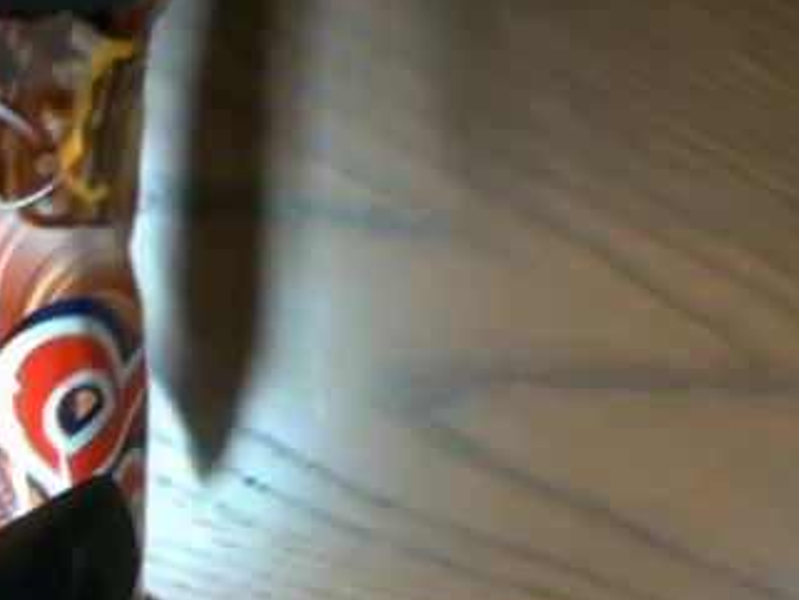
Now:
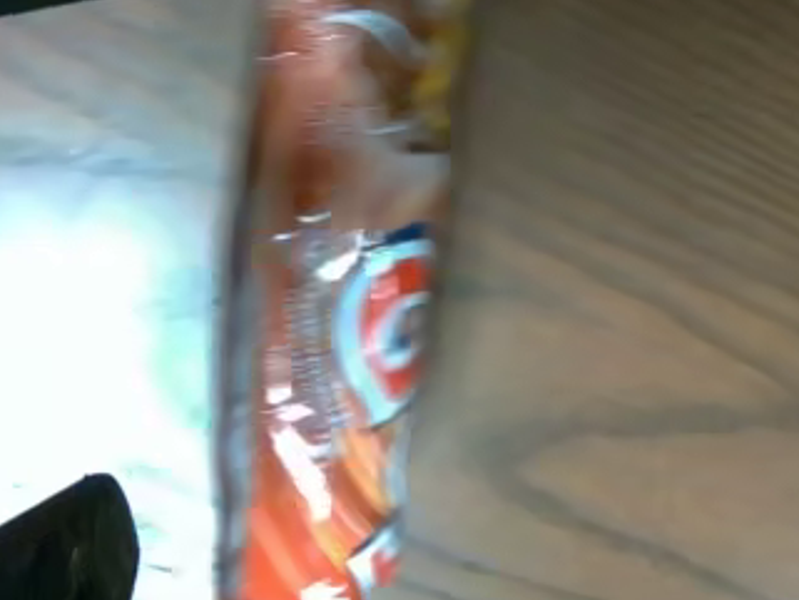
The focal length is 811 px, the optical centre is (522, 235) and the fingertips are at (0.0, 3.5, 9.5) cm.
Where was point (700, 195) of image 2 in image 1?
[653, 136]
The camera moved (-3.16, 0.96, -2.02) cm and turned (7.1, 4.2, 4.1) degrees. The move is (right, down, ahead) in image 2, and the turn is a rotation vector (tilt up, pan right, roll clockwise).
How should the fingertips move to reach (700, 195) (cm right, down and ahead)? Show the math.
Match in image 1: (653, 136)
Lens distortion: small
Corrected for the turn = (653, 136) rotated by (-7.1, -4.2, -4.1) degrees = (588, 231)
Parallax in x = 588 - 700 = -112 px
Pixels from centre = 588 - 522 = 66 px
Depth = (focal length * move right - pixels from centre * move ahead) / parallax = (811 * (-3.16) - 66 * (-2.02)) / (-112) = (-2562.76 - (-133.32)) / (-112) = -2429.44 / (-112) = 21.7 cm
Right of the camera = (x - centre x) * depth / focal length = (700 - 522) * 21.7 / 811 = 4.8 cm
Down from the camera = (y - centre y) * depth / focal length = (195 - 235) * 21.7 / 811 = -1.1 cm
Offset = (right, down, depth) - fingertips = (4.8, -1.1, 21.7) - (0.0, 3.5, 9.5) = (4.8, -4.6, 12.2) cm
If I closed now, would that point be between the fingertips? no
